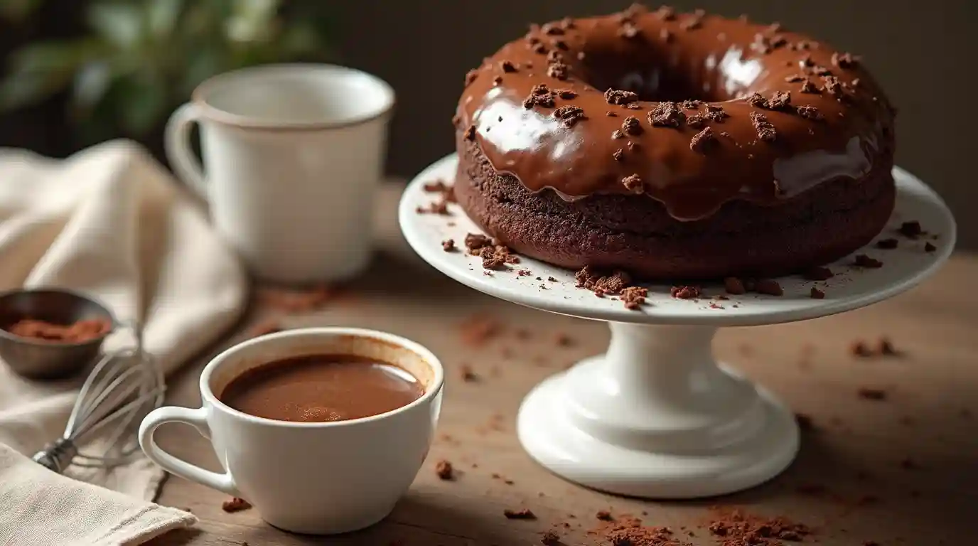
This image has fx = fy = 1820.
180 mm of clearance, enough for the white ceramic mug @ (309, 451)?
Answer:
yes
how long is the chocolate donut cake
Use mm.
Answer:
Around 176 mm, longest side.
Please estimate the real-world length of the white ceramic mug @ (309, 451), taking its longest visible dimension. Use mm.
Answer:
It's about 115 mm long.
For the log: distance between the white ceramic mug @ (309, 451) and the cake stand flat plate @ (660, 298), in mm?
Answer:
Straight line: 149 mm.
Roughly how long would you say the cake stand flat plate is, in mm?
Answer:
Roughly 210 mm.
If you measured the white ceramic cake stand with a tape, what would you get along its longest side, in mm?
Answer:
About 226 mm.
